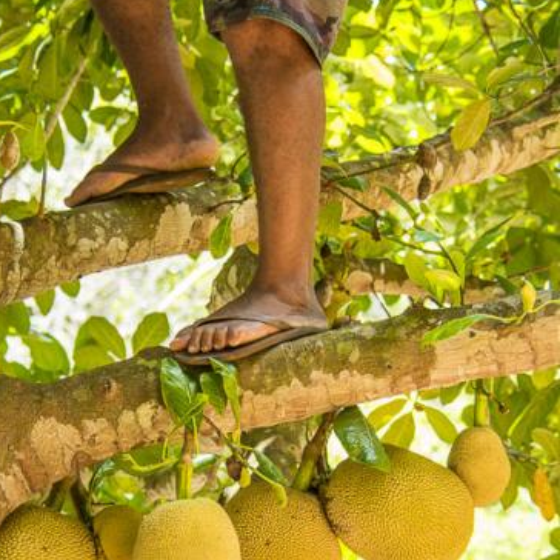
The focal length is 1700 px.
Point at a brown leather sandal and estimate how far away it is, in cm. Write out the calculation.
Pixel: (259, 343)
Edge pixels: (173, 356), (325, 323)
Span in pixels = √((325 - 173)² + (356 - 323)²) = 156 px
True span ≈ 25.2 cm
Distance = focal length × true span / span in pixels = 1700 × 25.2 / 156 = 274.6 cm
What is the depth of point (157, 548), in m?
2.55
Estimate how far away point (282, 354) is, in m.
2.69
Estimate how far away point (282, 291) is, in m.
2.84
